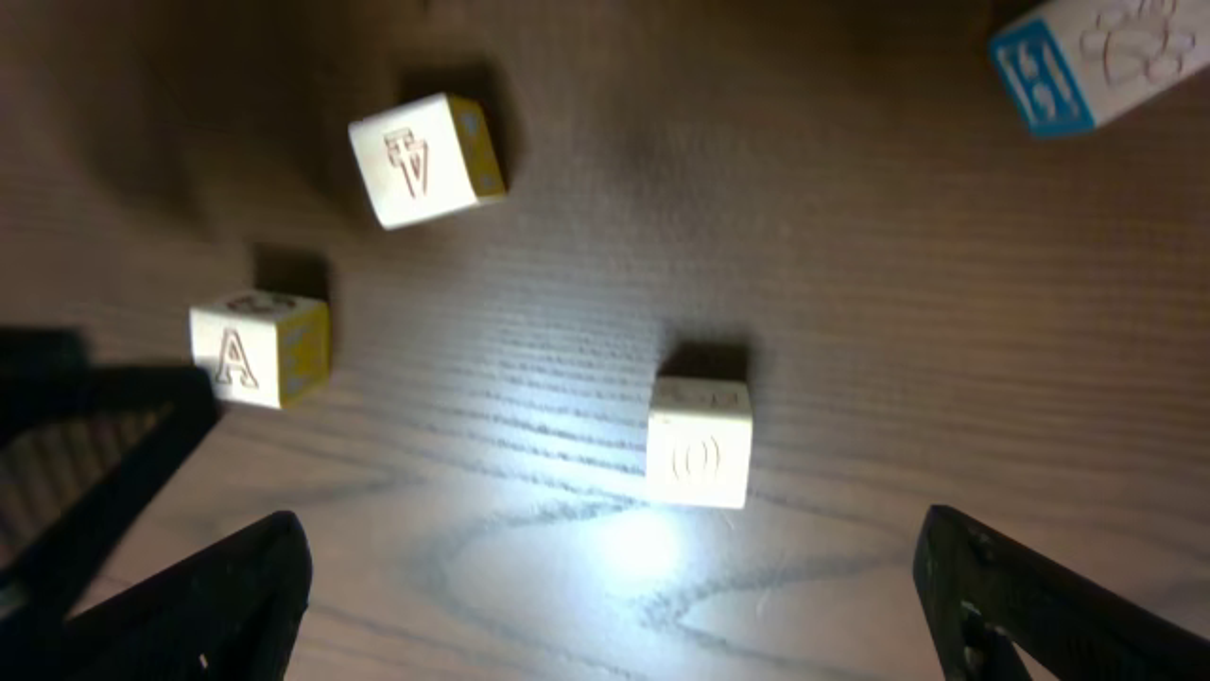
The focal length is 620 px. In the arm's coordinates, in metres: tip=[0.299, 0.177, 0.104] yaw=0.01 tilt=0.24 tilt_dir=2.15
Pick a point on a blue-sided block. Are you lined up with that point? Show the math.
Blue-sided block: pixel (1027, 55)
Spot straight below the gripper: (646, 367)
Error right in the picture ≈ 0.096 m
Error up in the picture ≈ 0.092 m
Picture right, in the arm's axes = (cos(yaw), sin(yaw)) = (cos(0.01), sin(0.01)) = (1.000, 0.010)
Picture up, in the arm's axes = (-sin(yaw), cos(yaw)) = (-0.010, 1.000)
Move = error right × picture right + error up × picture up = 0.096 × (1.000, 0.010) + 0.092 × (-0.010, 1.000) = (0.095, 0.093) m
New position = tip + move = (0.299, 0.177) + (0.095, 0.093) = (0.394, 0.270) m
Distance to move = √(0.095² + 0.093²) = 0.133 m
Lined up (within 0.02 m)? 0.133 ≥ 0.02, so no
